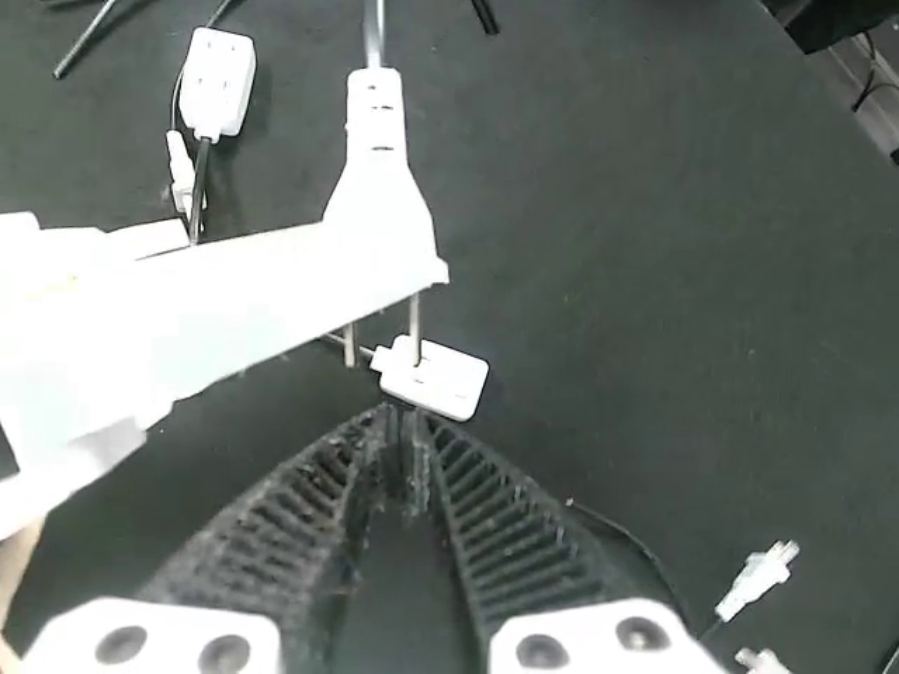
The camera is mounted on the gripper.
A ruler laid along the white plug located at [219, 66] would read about 56 millimetres.
